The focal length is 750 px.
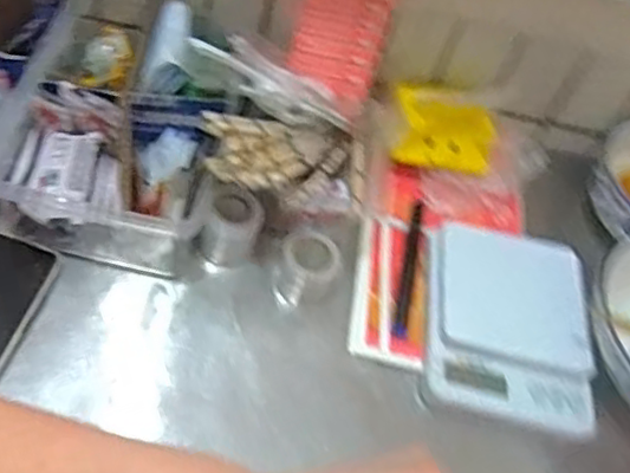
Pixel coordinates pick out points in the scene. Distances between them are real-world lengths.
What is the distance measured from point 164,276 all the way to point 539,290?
33.2 centimetres

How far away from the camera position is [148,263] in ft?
2.247

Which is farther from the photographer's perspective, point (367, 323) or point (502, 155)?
point (502, 155)

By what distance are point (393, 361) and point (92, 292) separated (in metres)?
0.269

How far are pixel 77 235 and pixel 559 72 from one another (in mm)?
509

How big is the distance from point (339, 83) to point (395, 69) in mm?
75

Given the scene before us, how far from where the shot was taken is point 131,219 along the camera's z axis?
2.053 ft

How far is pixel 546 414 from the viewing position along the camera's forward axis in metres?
0.676

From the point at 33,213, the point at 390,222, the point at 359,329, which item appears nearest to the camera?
the point at 33,213

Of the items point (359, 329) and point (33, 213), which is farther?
point (359, 329)

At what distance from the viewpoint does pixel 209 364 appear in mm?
651

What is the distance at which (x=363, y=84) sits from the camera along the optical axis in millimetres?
766

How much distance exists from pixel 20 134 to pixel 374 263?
359mm

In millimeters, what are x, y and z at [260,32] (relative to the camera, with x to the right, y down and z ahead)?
(-57, -217, 779)

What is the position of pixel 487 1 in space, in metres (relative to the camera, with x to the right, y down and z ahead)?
(0.165, -0.228, 0.737)

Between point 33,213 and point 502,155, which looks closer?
point 33,213

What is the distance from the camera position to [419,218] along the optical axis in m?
0.773

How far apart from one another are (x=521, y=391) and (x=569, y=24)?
13.79 inches

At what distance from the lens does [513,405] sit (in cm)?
67.5

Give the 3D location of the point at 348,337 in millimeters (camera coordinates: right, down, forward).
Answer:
(25, 86, 690)

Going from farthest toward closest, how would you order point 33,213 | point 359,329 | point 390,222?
point 390,222 > point 359,329 > point 33,213

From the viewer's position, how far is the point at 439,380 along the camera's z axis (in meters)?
0.672

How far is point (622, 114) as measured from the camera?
818mm
